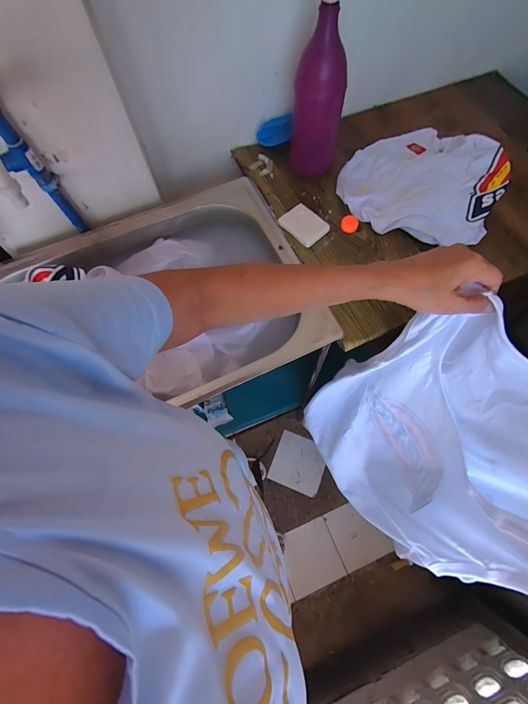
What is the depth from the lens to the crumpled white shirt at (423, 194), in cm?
59.6
